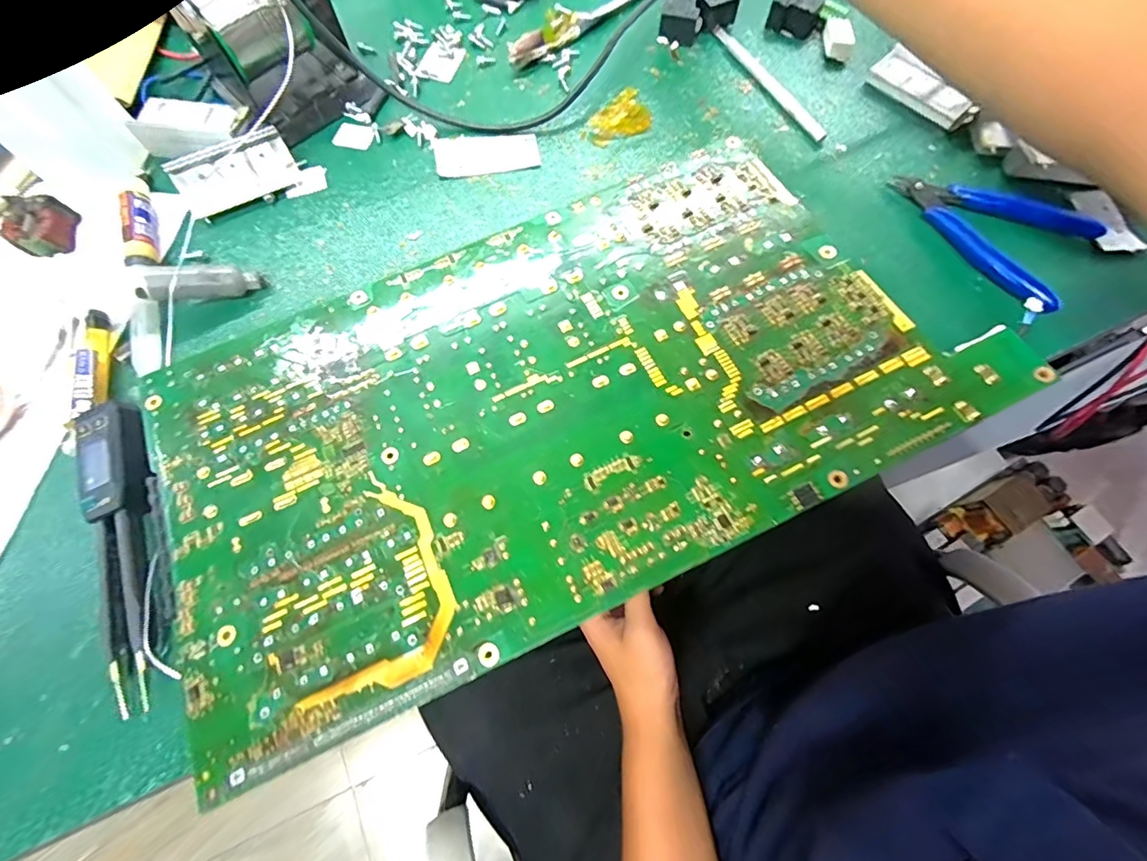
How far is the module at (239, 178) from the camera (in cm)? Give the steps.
Edge pixels: (178, 192), (291, 152)
Physical size ≈ 7.7 cm
Size in pixels = sqrt((291 - 178)^2 + (192 - 152)^2) = 120 px
Focal length ≈ 500 px
Depth = focal length * physical size / size in pixels = 500 * 7.7 / 120 = 32.1 cm
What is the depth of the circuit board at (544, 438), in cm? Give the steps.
Edge pixels: (192, 772), (1040, 356)
Physical size ≈ 43.5 cm
Size in pixels = sqrt((1040 - 192)^2 + (772 - 356)^2) = 945 px
Depth = focal length * physical size / size in pixels = 500 * 43.5 / 945 = 23.0 cm
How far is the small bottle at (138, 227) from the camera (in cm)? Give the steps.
Edge pixels: (136, 178), (146, 266)
Physical size ≈ 5.4 cm
Size in pixels = sqrt((146 - 136)^2 + (266 - 178)^2) = 89 px
Depth = focal length * physical size / size in pixels = 500 * 5.4 / 89 = 30.3 cm
